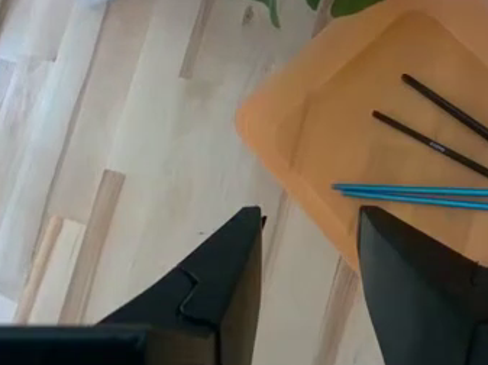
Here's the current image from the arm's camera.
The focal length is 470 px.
Depth-wise, along the approach, the dark handle @ 472,123 lies in front of the fingers by 242 mm.
In the eye-in-hand camera, the up/down gap between the gripper's aim and the orange tray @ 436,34 is 8 mm up.
The left/right displacement of the paintbrush @ 456,157 relative to the tool tip is 130 mm to the right.
Along the tool axis, the paintbrush @ 456,157 sits beyond the tool tip by 232 mm.
